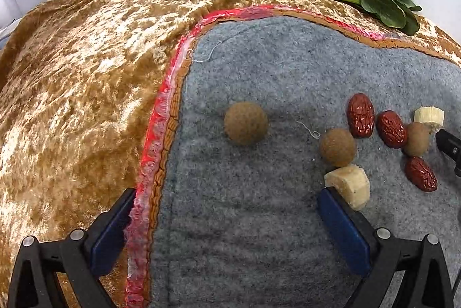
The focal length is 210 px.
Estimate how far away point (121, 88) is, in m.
0.126
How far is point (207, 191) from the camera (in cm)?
9.6
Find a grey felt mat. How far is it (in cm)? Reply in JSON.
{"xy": [273, 245], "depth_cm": 8.3}
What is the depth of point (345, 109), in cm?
12.0
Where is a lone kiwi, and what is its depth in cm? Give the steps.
Position in the image: (246, 124)
Edges: (223, 123), (268, 123)
Span in the image = 268 − 223 = 45 px
True span ≈ 2.3 cm
Depth = focal length × true span ÷ span in the image = 210 × 2.3 ÷ 45 = 10.7 cm
